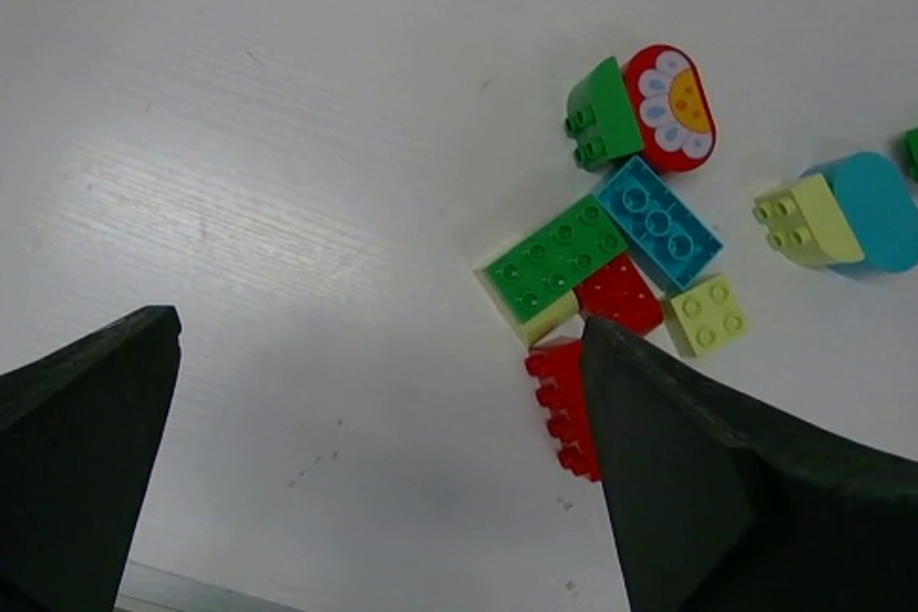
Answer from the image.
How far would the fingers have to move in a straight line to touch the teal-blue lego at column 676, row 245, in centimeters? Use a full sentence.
The teal-blue lego at column 676, row 245 lies roughly 26.4 centimeters from the fingertips.

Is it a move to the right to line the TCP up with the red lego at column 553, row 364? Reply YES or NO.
YES

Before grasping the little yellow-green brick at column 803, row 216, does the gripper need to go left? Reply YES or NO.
NO

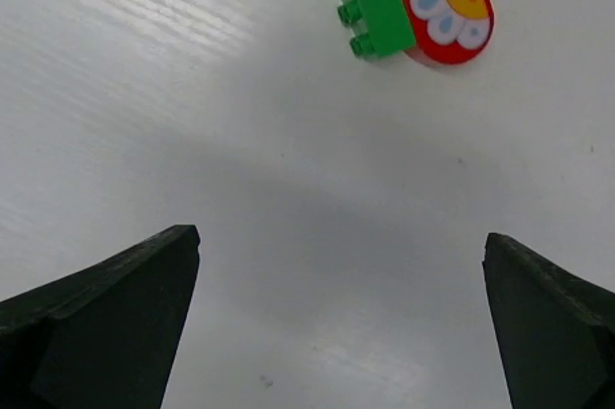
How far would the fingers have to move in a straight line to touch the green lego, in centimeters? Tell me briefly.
The green lego lies roughly 12.3 centimeters from the fingertips.

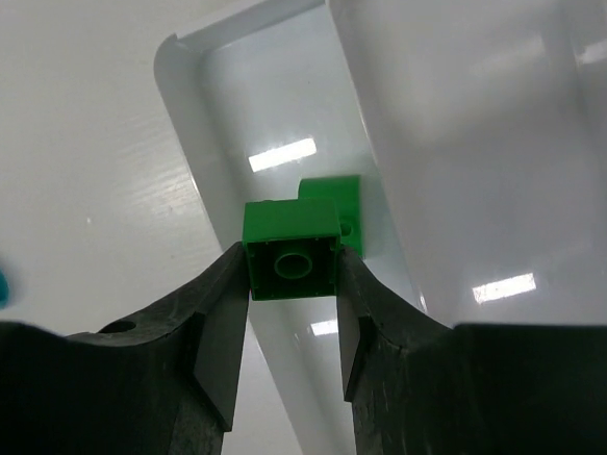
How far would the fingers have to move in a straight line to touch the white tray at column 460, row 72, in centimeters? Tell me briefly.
The white tray lies roughly 12.7 centimeters from the fingertips.

